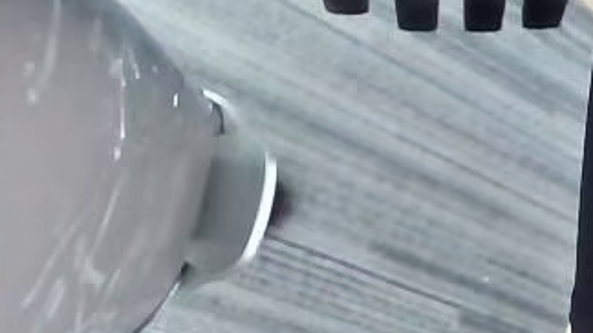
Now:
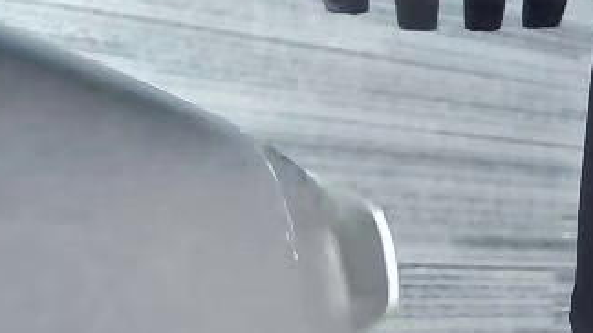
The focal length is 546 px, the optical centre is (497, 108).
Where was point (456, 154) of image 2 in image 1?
[405, 162]
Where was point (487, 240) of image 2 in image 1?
[406, 256]
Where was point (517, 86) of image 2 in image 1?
[485, 119]
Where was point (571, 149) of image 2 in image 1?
[518, 196]
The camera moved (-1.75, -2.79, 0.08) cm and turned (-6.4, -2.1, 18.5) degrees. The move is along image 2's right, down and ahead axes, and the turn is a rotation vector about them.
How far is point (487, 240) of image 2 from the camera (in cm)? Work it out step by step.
Match in image 1: (406, 256)
Lens distortion: small
Without the rotation = (406, 256) rotated by (6.4, 2.1, -18.5) degrees = (469, 210)
Shift in y = 210 - 240 = -30 px
Pixels from centre = 210 - 108 = 102 px
Depth = (focal length * move down - pixels from centre * move ahead) / shift = (546 * (-2.79) - 102 * 0.08) / (-30) = (-1523.34 - 8.16) / (-30) = -1531.5 / (-30) = 51.0 cm
